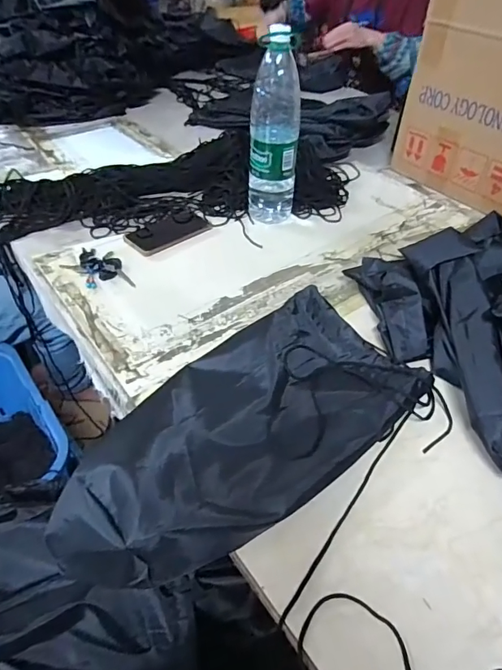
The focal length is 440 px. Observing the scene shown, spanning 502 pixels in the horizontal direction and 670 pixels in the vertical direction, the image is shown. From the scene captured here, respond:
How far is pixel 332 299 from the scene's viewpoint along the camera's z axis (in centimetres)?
72.6

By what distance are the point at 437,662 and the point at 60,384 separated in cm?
103.1

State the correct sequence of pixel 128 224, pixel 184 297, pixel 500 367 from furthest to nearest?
pixel 128 224, pixel 184 297, pixel 500 367

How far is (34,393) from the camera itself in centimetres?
92.1

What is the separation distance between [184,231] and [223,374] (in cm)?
39.7

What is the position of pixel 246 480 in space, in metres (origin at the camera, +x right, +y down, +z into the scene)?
(-0.004, 0.153, 0.460)

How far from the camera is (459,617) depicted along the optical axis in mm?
401

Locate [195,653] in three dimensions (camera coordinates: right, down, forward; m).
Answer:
(-0.071, 0.413, 0.572)

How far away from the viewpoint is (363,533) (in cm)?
45.7

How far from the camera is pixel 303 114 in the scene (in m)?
1.090

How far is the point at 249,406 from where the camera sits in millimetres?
527

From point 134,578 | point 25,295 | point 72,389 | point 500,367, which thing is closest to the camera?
point 134,578

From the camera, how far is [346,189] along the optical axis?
983mm

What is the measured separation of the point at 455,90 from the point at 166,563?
987 millimetres

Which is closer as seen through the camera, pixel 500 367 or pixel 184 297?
pixel 500 367

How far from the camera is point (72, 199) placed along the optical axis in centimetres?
89.8

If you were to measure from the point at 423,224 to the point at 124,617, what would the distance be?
84.3 centimetres

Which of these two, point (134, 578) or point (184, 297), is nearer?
point (134, 578)

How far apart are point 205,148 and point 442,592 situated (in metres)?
0.974

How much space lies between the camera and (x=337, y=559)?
1.450ft

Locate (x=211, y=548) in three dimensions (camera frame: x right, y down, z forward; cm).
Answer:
(-3.8, 20.8, 42.9)

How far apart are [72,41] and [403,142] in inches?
32.80

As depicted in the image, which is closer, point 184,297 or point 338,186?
point 184,297
